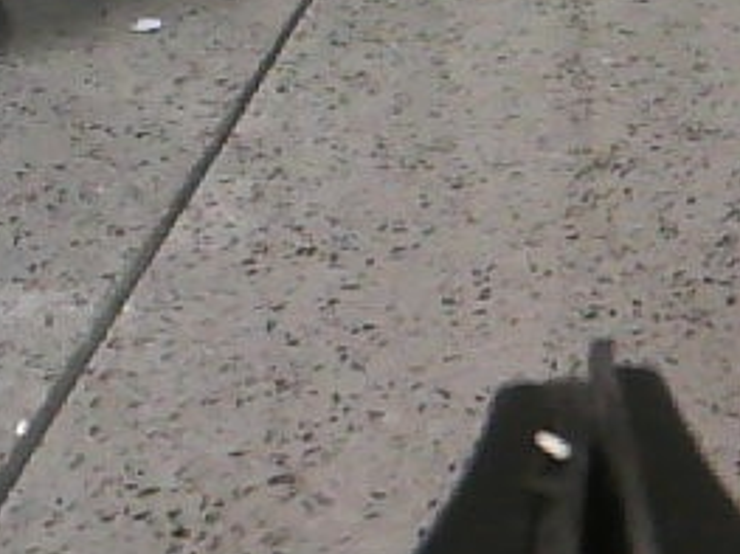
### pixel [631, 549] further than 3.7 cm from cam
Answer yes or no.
Yes

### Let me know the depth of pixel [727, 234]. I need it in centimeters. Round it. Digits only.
26

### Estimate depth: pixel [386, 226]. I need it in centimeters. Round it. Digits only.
27

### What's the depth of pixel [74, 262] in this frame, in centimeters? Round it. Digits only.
28

